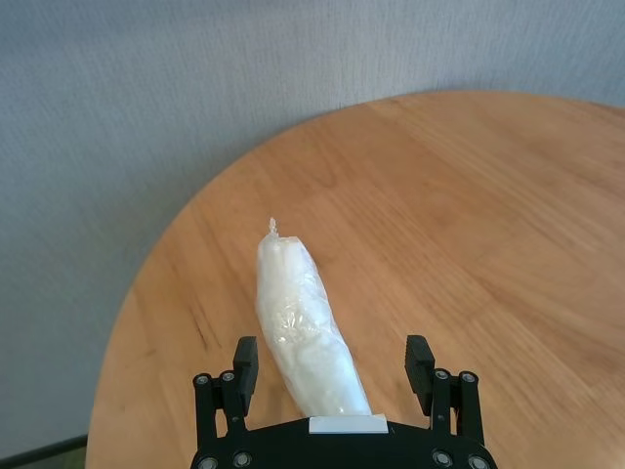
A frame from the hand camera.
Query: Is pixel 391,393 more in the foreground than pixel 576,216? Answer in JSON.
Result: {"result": true}
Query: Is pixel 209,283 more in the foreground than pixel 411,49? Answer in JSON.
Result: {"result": true}
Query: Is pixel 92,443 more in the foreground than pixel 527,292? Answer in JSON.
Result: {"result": true}
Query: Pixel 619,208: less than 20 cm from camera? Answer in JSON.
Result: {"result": false}
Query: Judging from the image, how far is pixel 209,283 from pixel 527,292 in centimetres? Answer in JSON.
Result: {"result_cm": 23.6}
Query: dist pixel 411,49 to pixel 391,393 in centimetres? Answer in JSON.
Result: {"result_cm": 36.3}
